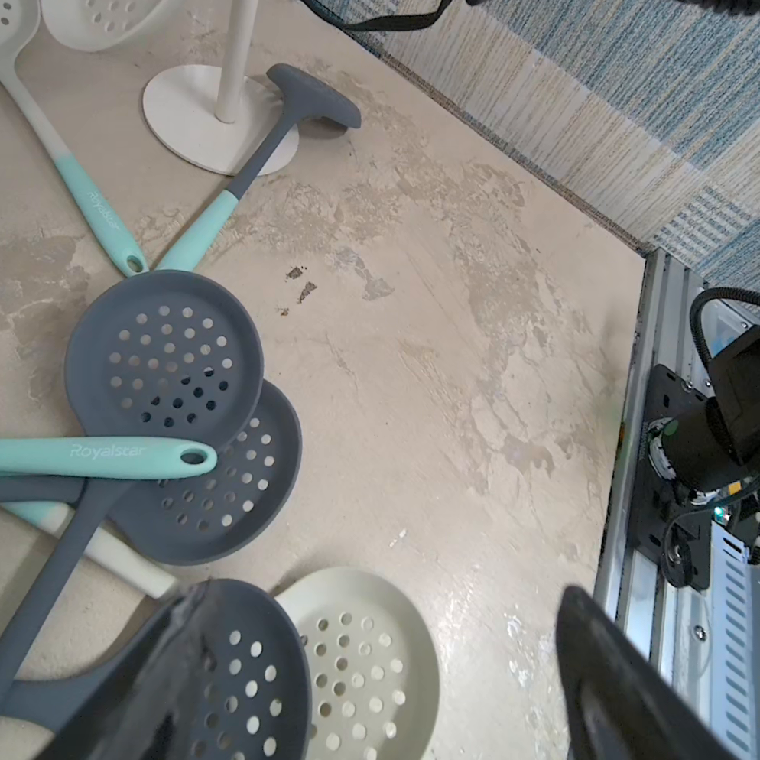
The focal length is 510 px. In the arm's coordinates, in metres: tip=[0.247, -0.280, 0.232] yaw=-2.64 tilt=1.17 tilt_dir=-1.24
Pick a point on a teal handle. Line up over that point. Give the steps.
Teal handle: at (198, 236)
Where the gripper would land: (229, 696)
Error right in the picture ~ -0.072 m
Error up in the picture ~ 0.258 m
Picture right, in the arm's axes = (cos(yaw), sin(yaw)) = (cos(-2.64), sin(-2.64)) = (-0.877, -0.481)
Picture up, in the arm's axes = (-sin(yaw), cos(yaw)) = (0.481, -0.877)
Move = error right * picture right + error up * picture up = -0.072 * (-0.877, -0.481) + 0.258 * (0.481, -0.877) = (0.187, -0.192) m
New position = tip + move = (0.247, -0.280) + (0.187, -0.192) = (0.434, -0.472) m
Distance to move = sqrt(0.187**2 + (-0.192)**2) = 0.268 m
Lined up before the move (within 0.02 m)? 0.268 >= 0.02, so no
